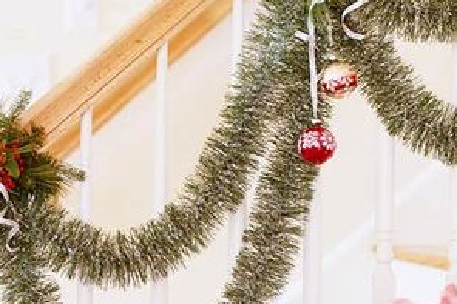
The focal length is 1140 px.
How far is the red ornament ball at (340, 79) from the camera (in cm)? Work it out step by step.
Edges: (318, 79), (358, 79)
True size ~ 6.0 cm
Size in pixels = 358 - 318 = 40 px
Depth = focal length * true size / size in pixels = 1140 * 6.0 / 40 = 171.0 cm
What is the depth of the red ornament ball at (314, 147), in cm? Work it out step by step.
Edges: (317, 122), (316, 166)
True size ~ 6.5 cm
Size in pixels = sqrt((317 - 316)**2 + (166 - 122)**2) = 44 px
Depth = focal length * true size / size in pixels = 1140 * 6.5 / 44 = 168.4 cm
